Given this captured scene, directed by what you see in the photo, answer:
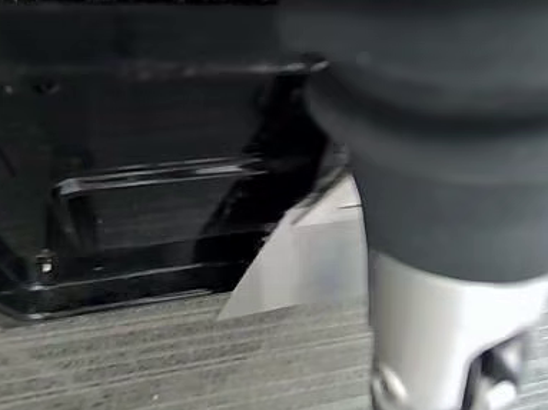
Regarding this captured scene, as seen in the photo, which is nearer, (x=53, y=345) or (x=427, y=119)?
(x=427, y=119)

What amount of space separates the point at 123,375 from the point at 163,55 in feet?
2.10

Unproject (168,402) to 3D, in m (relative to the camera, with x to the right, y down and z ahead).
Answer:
(-0.151, 0.277, 0.621)

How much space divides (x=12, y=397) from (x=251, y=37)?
665 millimetres

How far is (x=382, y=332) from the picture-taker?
0.07 m

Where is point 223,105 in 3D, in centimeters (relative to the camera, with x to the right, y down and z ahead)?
(-1.2, -2.4, 10.4)

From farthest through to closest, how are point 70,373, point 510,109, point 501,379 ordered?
point 70,373, point 501,379, point 510,109

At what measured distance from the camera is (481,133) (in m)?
0.04

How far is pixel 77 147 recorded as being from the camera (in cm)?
11.2

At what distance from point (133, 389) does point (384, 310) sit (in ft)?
2.09

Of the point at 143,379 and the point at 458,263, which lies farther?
the point at 143,379

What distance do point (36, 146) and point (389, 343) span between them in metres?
0.09

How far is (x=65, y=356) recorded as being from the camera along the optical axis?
59.8 cm

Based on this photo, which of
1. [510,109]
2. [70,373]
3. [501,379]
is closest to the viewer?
[510,109]

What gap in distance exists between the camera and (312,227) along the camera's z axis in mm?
175

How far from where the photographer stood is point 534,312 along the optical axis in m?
0.06

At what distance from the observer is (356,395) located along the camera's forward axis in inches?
27.77

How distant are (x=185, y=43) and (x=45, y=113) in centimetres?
5.1

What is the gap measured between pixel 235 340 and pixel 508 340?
652mm

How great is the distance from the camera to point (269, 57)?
6.9cm

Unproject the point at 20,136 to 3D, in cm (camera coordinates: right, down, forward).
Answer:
(-6.2, -1.7, 10.1)

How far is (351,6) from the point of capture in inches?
1.76
